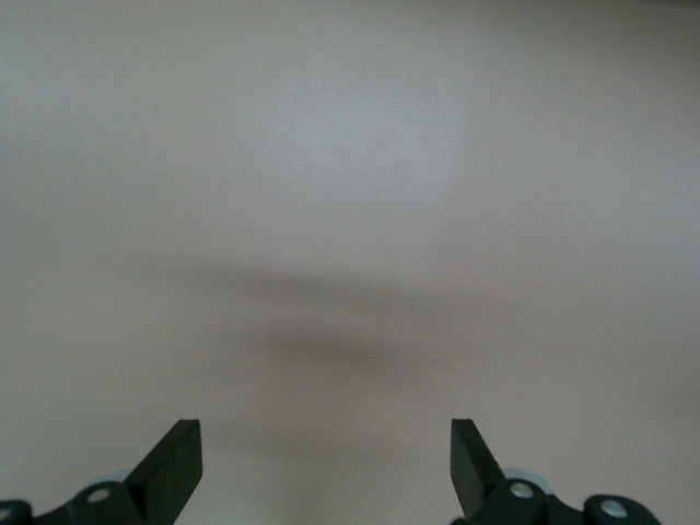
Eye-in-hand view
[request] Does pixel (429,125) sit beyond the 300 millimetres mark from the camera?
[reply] yep
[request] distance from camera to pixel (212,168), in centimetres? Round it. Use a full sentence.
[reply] From where the picture was taken, pixel (212,168) is about 52 centimetres away.
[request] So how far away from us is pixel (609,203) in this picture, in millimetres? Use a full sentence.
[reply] The distance between the lens and pixel (609,203) is 535 millimetres.
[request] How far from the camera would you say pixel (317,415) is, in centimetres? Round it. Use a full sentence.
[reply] In this image, the depth of pixel (317,415) is roughly 57 centimetres.
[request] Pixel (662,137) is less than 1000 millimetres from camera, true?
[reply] yep
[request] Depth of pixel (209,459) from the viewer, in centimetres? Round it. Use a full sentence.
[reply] In camera coordinates, pixel (209,459) has a depth of 58 centimetres.
